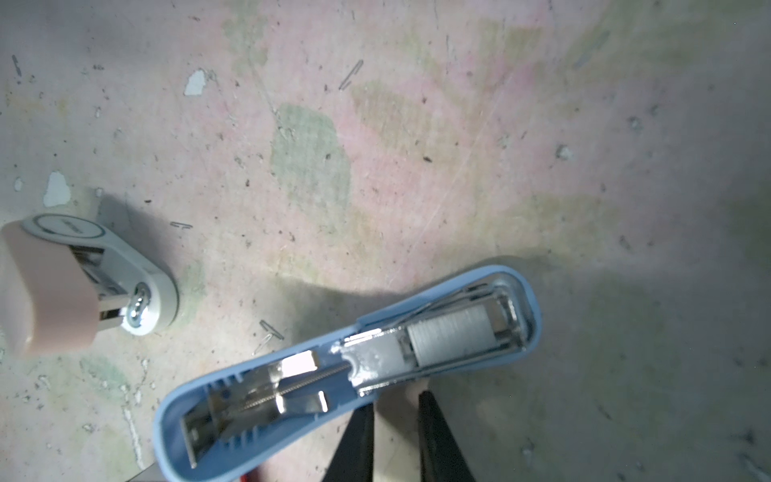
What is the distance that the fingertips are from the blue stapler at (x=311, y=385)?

Around 0.03 metres, I'd say.

